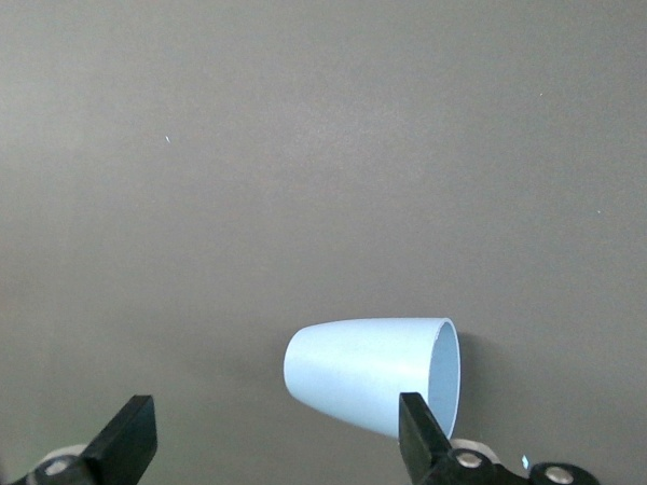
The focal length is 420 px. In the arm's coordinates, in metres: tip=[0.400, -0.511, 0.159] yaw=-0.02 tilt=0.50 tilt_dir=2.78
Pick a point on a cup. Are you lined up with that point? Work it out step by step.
Cup: at (348, 369)
Spot straight below the gripper: (364, 375)
Error right in the image ≈ -0.011 m
Error up in the image ≈ 0.003 m
Image right, in the arm's axes = (cos(yaw), sin(yaw)) = (cos(-0.02), sin(-0.02)) = (1.000, -0.020)
Image up, in the arm's axes = (-sin(yaw), cos(yaw)) = (0.020, 1.000)
Move = error right × image right + error up × image up = -0.011 × (1.000, -0.020) + 0.003 × (0.020, 1.000) = (-0.011, 0.003) m
Goal = tip + move = (0.400, -0.511) + (-0.011, 0.003) = (0.389, -0.508) m
Distance to move = √((-0.011)² + 0.003²) = 0.011 m
Lined up (within 0.02 m)? 0.011 < 0.02, so yes
